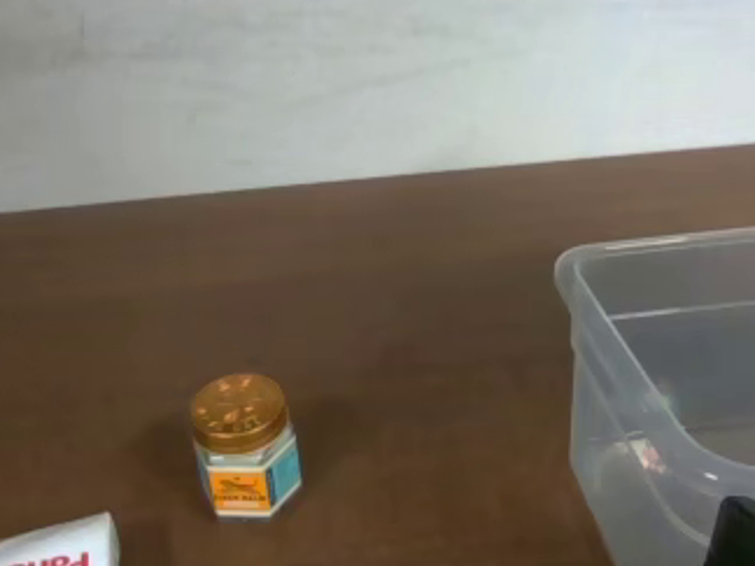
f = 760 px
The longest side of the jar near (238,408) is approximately 60 millimetres.
